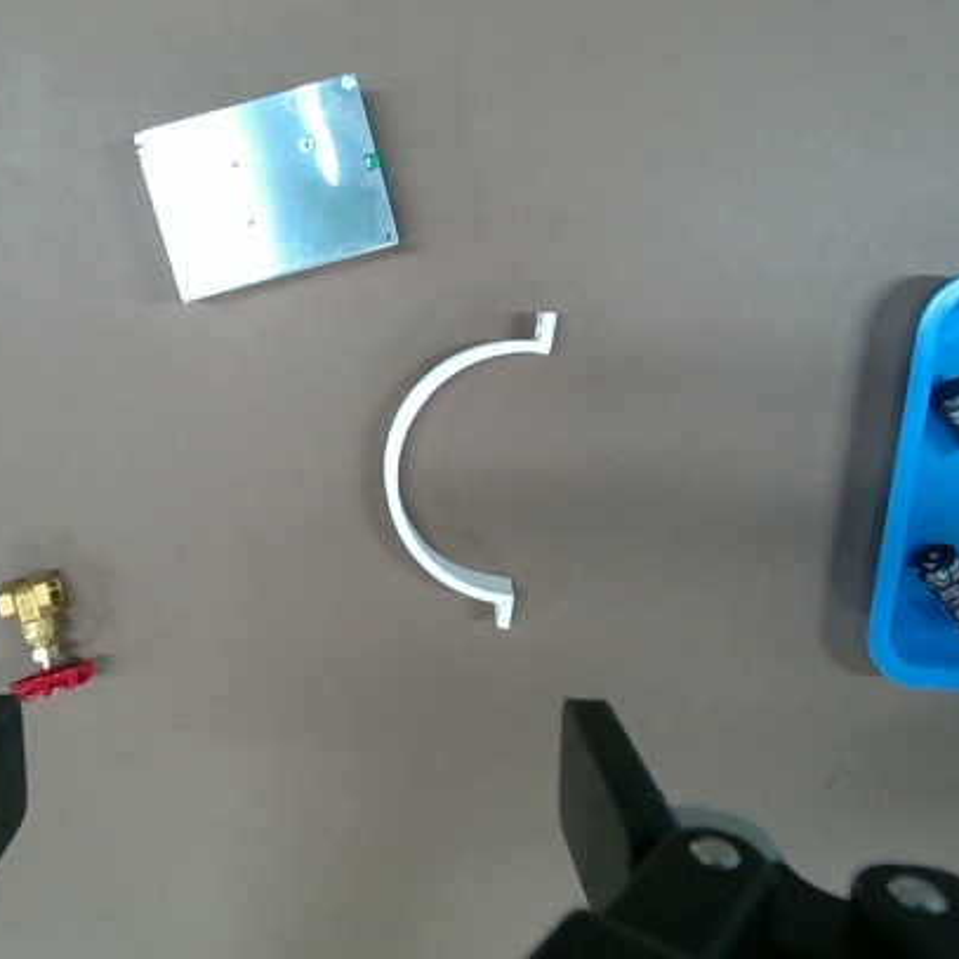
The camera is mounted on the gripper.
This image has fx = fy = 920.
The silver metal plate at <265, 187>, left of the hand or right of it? Left
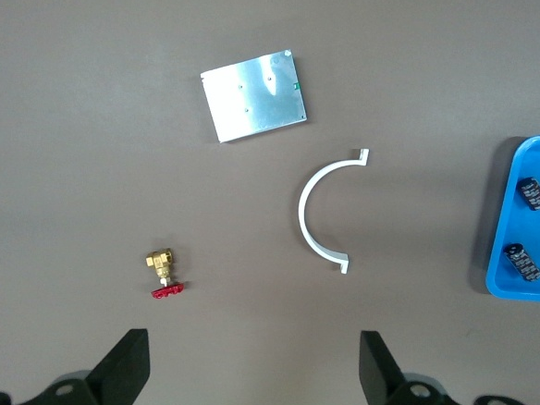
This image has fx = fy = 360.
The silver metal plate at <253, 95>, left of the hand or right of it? Left
